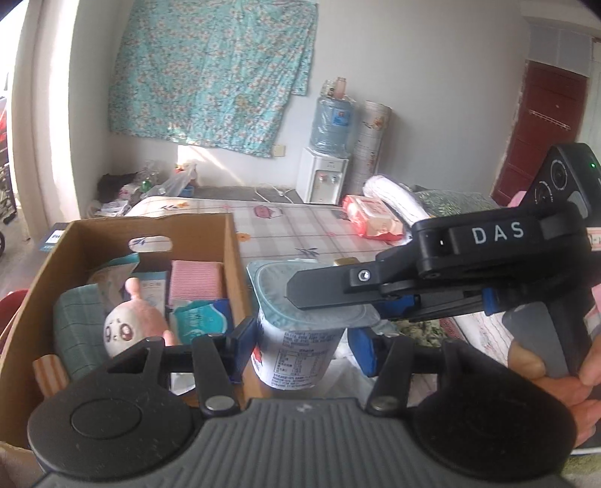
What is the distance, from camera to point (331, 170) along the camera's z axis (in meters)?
1.811

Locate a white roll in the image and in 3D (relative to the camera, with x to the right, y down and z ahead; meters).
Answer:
(398, 199), at (0.261, -0.153, 0.721)

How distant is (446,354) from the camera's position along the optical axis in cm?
8.0

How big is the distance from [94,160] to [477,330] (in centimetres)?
194.9

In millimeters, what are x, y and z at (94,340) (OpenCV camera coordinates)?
(-250, 102, 256)

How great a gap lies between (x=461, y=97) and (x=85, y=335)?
270.0 cm

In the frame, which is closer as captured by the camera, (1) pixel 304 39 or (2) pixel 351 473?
(2) pixel 351 473

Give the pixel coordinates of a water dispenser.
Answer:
(323,176)

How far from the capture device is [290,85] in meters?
1.610

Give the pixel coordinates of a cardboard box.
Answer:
(233,263)

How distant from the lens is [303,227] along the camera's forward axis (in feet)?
2.222

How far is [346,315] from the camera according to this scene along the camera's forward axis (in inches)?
4.80

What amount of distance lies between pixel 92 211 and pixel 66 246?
1.346m

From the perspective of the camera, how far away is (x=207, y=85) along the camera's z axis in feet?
4.835

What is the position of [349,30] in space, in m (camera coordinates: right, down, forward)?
(0.323, -1.546, 1.437)

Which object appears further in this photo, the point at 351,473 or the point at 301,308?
the point at 301,308

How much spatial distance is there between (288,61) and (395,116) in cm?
90.6

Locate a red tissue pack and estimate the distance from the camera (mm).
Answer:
(372, 218), 657 mm

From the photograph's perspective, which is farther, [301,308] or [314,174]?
[314,174]

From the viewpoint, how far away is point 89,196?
1.297 meters

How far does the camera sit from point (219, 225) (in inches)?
17.36

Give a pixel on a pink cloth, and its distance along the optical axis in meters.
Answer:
[195, 285], 0.394 meters

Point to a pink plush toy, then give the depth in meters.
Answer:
[132, 327], 0.260 meters
